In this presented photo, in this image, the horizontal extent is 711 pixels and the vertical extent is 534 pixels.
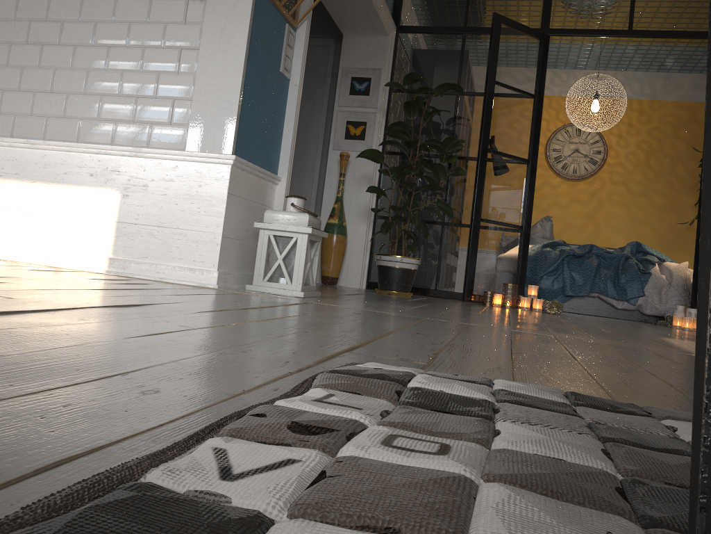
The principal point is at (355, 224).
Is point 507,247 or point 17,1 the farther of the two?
point 507,247

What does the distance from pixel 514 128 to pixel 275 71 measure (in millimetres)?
2547

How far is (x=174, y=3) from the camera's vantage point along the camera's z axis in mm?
2878

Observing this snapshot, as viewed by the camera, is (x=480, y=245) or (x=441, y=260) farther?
(x=441, y=260)

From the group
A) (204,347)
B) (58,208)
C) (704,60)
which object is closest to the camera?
(204,347)

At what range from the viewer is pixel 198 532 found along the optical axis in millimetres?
304

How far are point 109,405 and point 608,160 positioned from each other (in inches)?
306

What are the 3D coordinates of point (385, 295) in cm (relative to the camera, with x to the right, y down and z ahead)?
(21, 50, 438)

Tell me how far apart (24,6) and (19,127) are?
620mm

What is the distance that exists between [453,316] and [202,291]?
3.62ft

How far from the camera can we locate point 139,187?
2.86 m

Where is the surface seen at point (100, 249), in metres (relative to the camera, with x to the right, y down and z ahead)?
(-1.19, 0.11, 2.87)

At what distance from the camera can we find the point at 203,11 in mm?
2841

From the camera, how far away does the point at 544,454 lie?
510 mm

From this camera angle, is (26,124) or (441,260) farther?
(441,260)

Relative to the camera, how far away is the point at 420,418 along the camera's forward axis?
0.59 meters

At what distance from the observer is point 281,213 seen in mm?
2905

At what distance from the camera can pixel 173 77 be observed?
112 inches

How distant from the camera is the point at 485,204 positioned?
4.85m

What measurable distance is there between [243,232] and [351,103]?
2.76m

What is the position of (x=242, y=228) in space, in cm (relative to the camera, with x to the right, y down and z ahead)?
(-54, 2, 293)

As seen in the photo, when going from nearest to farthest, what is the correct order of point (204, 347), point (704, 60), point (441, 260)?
point (204, 347)
point (441, 260)
point (704, 60)

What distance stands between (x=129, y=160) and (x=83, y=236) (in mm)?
418
